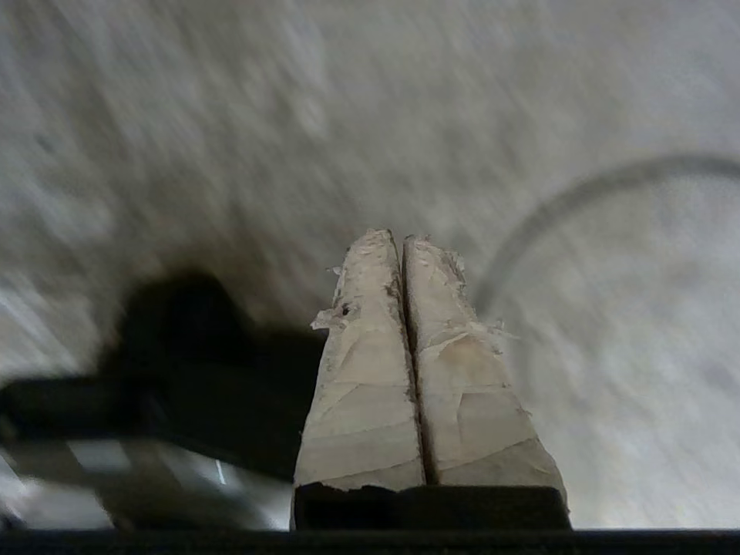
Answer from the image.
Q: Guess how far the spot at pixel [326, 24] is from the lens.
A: 15 inches.
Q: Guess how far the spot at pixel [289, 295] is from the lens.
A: 21 inches.
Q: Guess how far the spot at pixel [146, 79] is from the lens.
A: 17 inches.
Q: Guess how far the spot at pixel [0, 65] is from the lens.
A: 18 inches.
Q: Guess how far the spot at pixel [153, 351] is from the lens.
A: 17 inches.
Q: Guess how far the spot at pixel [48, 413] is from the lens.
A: 14 inches.
